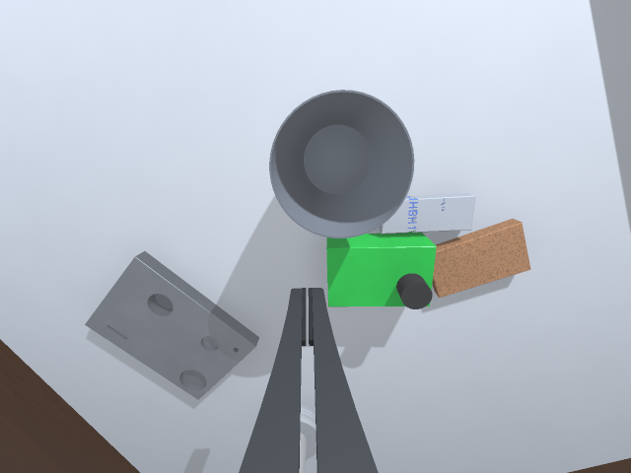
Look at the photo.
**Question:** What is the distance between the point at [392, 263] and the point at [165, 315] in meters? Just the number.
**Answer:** 0.274

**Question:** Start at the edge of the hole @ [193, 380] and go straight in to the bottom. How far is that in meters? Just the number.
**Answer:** 0.008

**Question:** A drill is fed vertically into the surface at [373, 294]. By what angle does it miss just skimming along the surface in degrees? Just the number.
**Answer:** 90

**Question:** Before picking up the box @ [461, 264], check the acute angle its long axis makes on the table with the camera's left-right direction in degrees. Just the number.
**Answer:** 23

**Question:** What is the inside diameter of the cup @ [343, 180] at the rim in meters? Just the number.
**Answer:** 0.087

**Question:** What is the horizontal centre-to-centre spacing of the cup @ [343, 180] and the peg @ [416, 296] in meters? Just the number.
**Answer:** 0.139

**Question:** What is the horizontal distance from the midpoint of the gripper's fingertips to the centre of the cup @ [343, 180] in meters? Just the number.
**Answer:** 0.063

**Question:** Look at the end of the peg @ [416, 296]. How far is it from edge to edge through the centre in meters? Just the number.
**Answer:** 0.028

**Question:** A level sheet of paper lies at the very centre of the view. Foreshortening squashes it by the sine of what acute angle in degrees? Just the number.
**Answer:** 71

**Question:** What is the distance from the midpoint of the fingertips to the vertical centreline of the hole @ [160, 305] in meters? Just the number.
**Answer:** 0.215

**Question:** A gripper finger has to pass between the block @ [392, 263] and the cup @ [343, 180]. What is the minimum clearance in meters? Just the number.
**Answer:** 0.036

